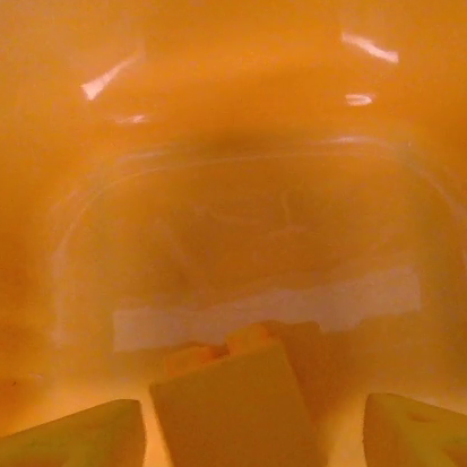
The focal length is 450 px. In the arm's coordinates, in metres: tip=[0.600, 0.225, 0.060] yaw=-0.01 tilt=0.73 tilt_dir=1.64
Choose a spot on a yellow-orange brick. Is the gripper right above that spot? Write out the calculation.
Yellow-orange brick: pixel (240, 438)
Where the gripper would land: (251, 420)
Gap right in the picture: about -0.002 m
Gap up in the picture: about -0.003 m
Picture right, in the arm's axes = (cos(yaw), sin(yaw)) = (cos(-0.01), sin(-0.01)) = (1.000, -0.010)
Picture up, in the arm's axes = (-sin(yaw), cos(yaw)) = (0.010, 1.000)
Move = gap right * picture right + gap up * picture up = -0.002 * (1.000, -0.010) + (-0.003) * (0.010, 1.000) = (-0.002, -0.003) m
Goal = tip + move = (0.600, 0.225) + (-0.002, -0.003) = (0.598, 0.222) m
Length of the move = sqrt((-0.002)^2 + (-0.003)^2) = 0.004 m
Lined up (within 0.02 m)? 0.004 < 0.02, so yes
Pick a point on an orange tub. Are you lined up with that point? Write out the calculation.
Orange tub: pixel (253, 115)
Where the gripper would land: (251, 420)
Gap right in the picture: about 0.001 m
Gap up in the picture: about 0.082 m
Picture right, in the arm's axes = (cos(yaw), sin(yaw)) = (cos(-0.01), sin(-0.01)) = (1.000, -0.010)
Picture up, in the arm's axes = (-sin(yaw), cos(yaw)) = (0.010, 1.000)
Move = gap right * picture right + gap up * picture up = 0.001 * (1.000, -0.010) + 0.082 * (0.010, 1.000) = (0.002, 0.082) m
Goal = tip + move = (0.600, 0.225) + (0.002, 0.082) = (0.602, 0.307) m
Length of the move = sqrt(0.002^2 + 0.082^2) = 0.082 m
Lined up (within 0.02 m)? 0.082 >= 0.02, so no
